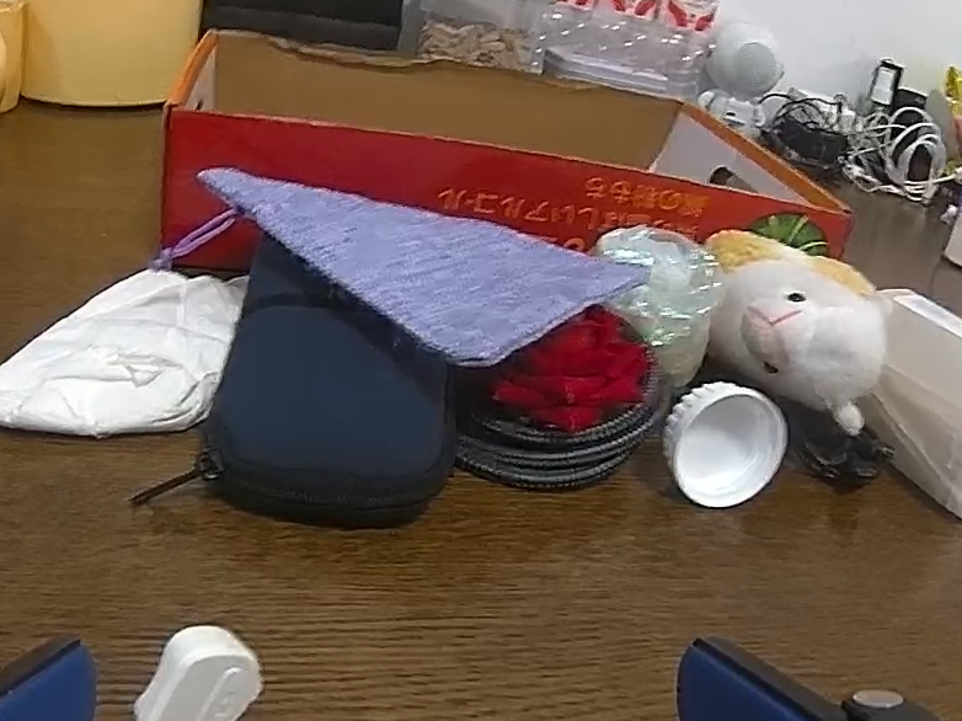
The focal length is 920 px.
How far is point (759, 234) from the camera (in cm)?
40.5
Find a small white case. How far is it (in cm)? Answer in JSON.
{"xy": [198, 687], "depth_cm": 17.9}
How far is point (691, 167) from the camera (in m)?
0.570
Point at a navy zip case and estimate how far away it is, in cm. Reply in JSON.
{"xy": [327, 416], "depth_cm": 26.4}
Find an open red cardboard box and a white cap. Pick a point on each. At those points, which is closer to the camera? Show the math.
Open red cardboard box: at (469, 176), depth ≈ 37.8 cm
White cap: at (726, 446), depth ≈ 29.5 cm
Comparison: 29.5 < 37.8
Answer: white cap
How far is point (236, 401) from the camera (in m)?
0.265
